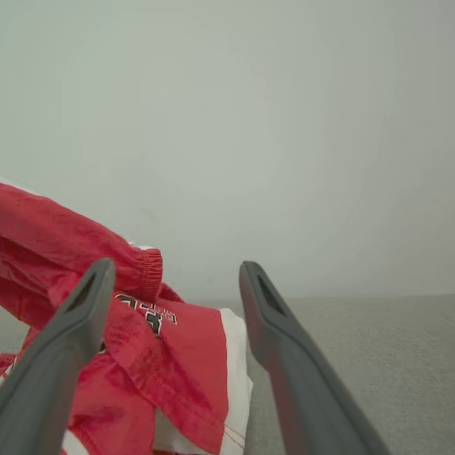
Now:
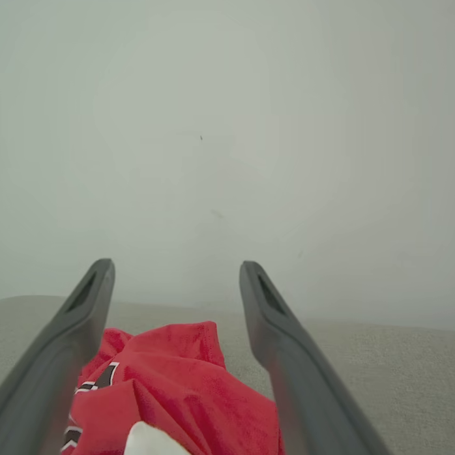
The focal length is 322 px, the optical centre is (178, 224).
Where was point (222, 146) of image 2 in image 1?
[143, 145]
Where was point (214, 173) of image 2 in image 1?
[137, 170]
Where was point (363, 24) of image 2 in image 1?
[258, 32]
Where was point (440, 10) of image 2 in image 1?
[320, 20]
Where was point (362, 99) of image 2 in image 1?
[262, 99]
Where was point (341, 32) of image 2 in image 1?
[240, 39]
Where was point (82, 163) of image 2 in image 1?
[5, 166]
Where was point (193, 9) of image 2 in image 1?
[106, 14]
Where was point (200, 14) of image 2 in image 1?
[113, 19]
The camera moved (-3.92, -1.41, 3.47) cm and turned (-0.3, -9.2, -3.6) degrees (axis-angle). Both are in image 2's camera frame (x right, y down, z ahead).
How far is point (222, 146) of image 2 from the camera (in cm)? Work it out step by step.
Match in image 1: (143, 145)
Lens distortion: small
Without the rotation = (143, 145) rotated by (0.3, 9.2, 3.6) degrees = (200, 143)
Disparity in x = 200 - 222 = -22 px
Pixels from centre = 200 - 178 = 22 px
Depth = (focal length * move right - pixels from centre * move ahead) / disparity = (322 * (-3.92) - 22 * 3.47) / (-22) = (-1262.24 - 76.34) / (-22) = -1338.58 / (-22) = 60.8 cm
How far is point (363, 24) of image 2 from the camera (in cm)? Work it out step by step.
Match in image 1: (258, 32)
Lens distortion: too large to triangulate
Depth ~ 46.7 cm
